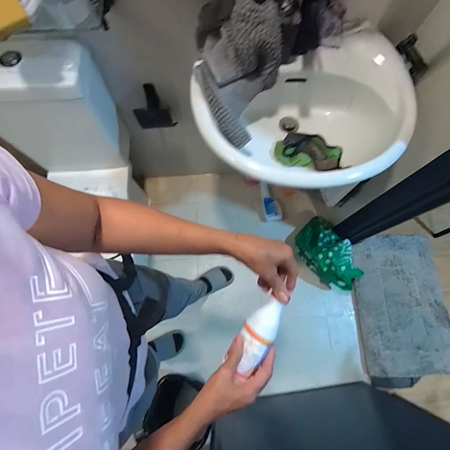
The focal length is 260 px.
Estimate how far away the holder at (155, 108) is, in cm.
89.2
